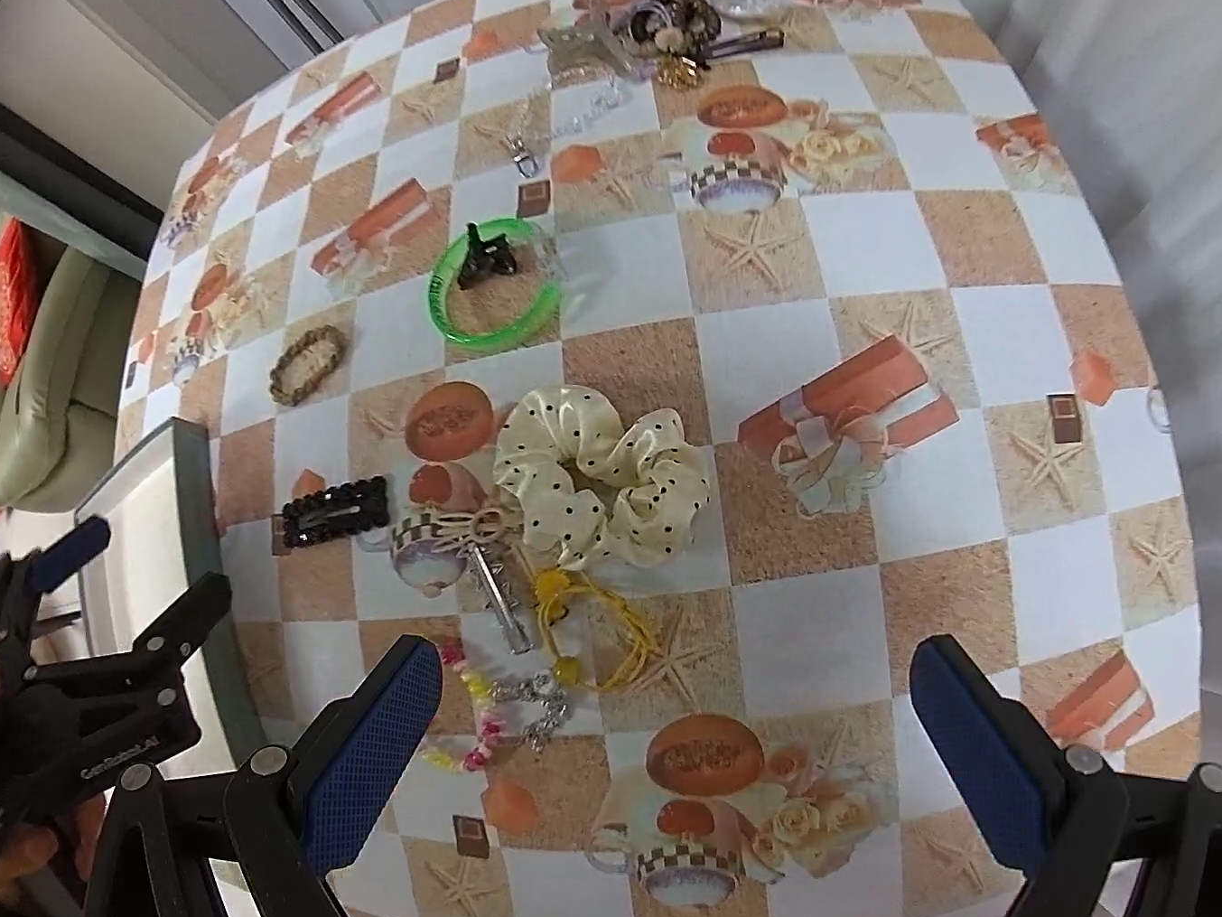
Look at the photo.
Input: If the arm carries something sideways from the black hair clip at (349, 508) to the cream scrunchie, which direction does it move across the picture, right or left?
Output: right
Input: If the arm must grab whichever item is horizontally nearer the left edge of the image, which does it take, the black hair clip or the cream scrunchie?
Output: the black hair clip
